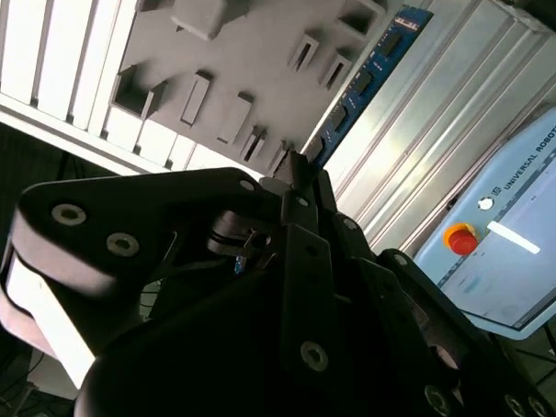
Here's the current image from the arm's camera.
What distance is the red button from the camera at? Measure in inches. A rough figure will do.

16

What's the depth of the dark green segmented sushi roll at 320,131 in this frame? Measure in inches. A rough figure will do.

Dark green segmented sushi roll not found.

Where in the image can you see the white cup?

Not visible.

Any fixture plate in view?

Yes.

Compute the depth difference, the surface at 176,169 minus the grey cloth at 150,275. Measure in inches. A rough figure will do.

No grey cloth in this image.

